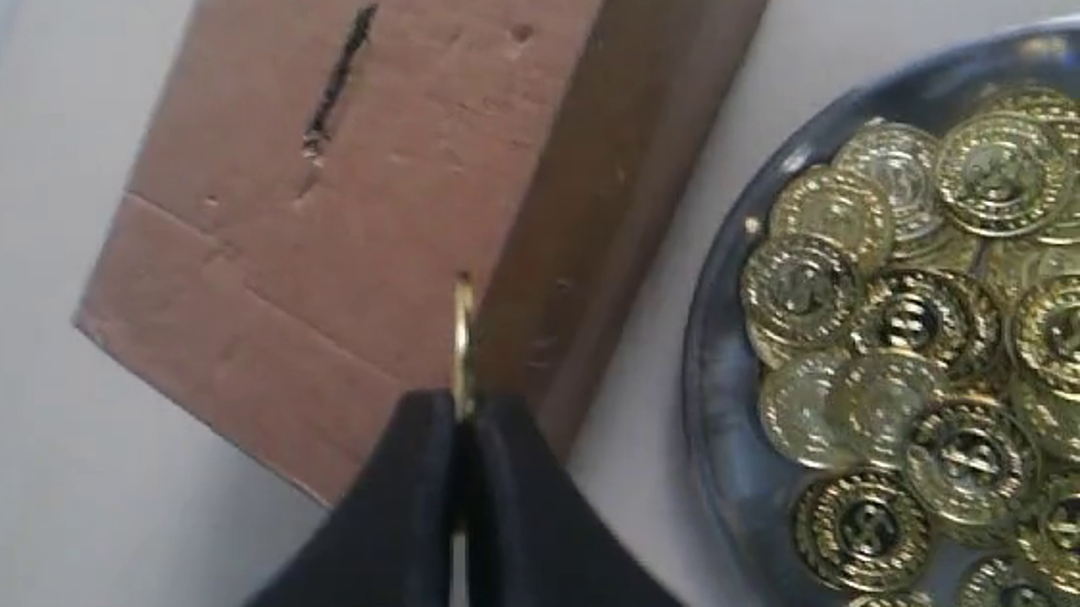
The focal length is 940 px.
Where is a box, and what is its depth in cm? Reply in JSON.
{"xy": [475, 20], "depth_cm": 24.1}
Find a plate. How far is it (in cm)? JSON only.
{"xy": [748, 483], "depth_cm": 28.1}
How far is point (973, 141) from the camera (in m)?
0.262
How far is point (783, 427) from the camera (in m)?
0.281
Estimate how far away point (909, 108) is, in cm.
27.1
